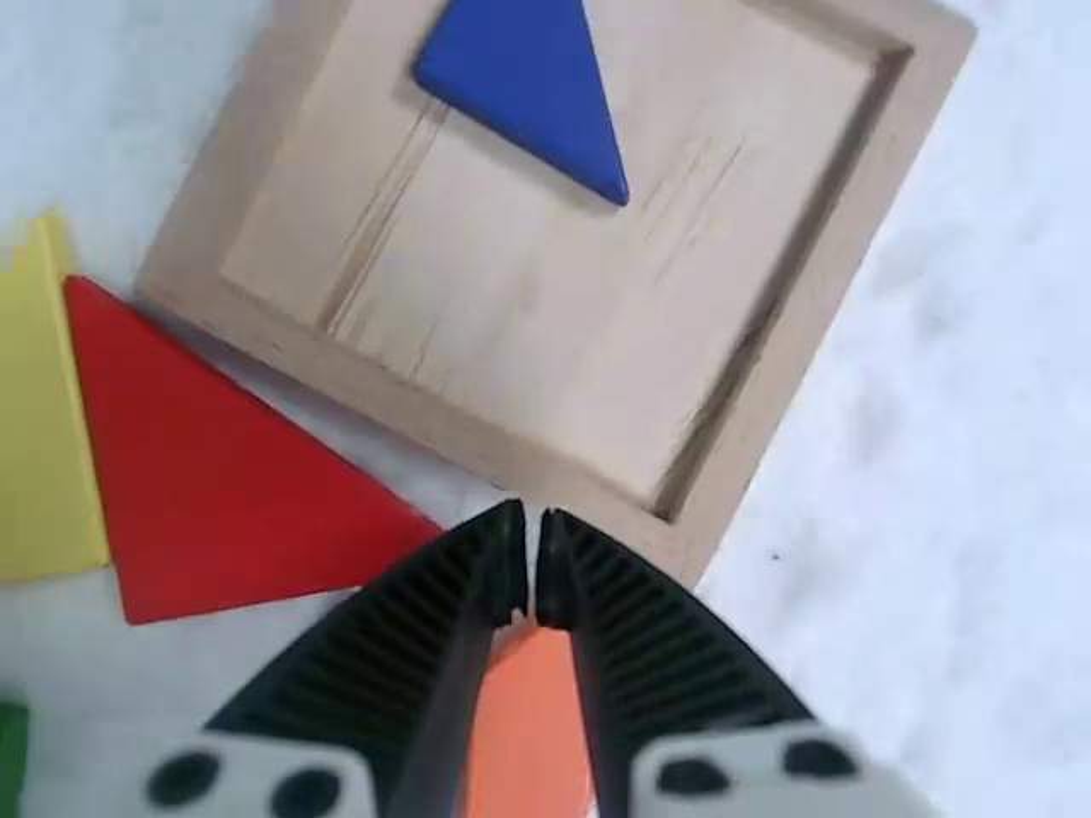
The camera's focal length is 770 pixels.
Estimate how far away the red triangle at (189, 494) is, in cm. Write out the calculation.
Actual size: about 4.6 cm
Edge pixels: (121, 592), (256, 400)
Apparent size = sqrt((256 - 121)^2 + (592 - 400)^2) = 235 px
Distance from the camera = focal length * actual size / apparent size = 770 * 4.6 / 235 = 15.1 cm
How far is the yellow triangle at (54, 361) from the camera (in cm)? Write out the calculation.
Actual size: about 6.9 cm
Edge pixels: (54, 215), (54, 573)
Apparent size = 573 - 215 = 358 px
Distance from the camera = focal length * actual size / apparent size = 770 * 6.9 / 358 = 14.8 cm
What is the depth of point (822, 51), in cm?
15.3
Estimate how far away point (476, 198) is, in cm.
15.1
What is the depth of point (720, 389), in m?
0.15
